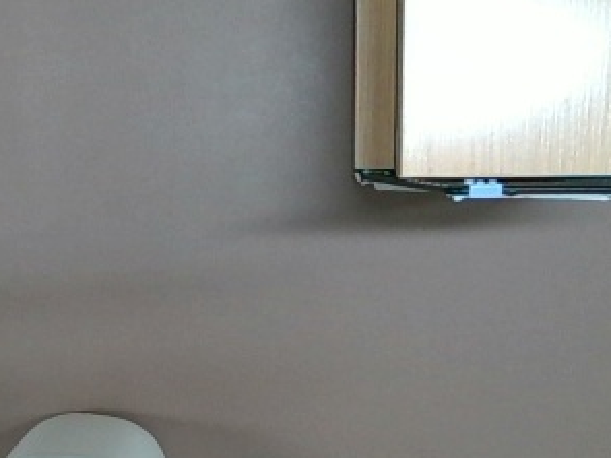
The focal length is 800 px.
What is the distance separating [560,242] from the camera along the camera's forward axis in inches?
26.10

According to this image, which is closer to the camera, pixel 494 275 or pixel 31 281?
pixel 31 281

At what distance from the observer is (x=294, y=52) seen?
62.8 centimetres

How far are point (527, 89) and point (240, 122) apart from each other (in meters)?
0.224

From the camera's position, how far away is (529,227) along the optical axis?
2.163 ft

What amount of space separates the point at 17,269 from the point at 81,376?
0.101m

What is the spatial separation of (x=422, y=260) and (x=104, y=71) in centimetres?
29.3

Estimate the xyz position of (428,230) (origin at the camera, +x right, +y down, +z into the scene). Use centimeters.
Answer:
(9.5, 0.1, 65.0)

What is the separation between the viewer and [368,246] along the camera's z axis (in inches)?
25.41

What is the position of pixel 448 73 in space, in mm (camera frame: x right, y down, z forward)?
(84, -92, 490)

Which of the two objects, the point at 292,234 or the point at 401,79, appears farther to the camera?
the point at 292,234

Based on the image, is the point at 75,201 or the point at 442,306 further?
the point at 442,306

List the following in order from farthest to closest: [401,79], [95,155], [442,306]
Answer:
[442,306], [95,155], [401,79]

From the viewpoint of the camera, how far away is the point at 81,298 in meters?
0.622

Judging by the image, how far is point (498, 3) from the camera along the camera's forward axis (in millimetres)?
491

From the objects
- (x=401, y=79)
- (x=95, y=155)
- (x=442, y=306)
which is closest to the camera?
(x=401, y=79)

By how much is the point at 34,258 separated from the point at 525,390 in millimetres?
411

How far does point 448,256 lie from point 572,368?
0.137 meters

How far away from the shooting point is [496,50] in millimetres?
493

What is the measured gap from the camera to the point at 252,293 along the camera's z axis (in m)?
0.638

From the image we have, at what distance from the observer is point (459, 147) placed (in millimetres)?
494

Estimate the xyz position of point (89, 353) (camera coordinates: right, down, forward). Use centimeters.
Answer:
(-17.4, 10.1, 62.6)

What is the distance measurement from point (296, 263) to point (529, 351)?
0.663ft
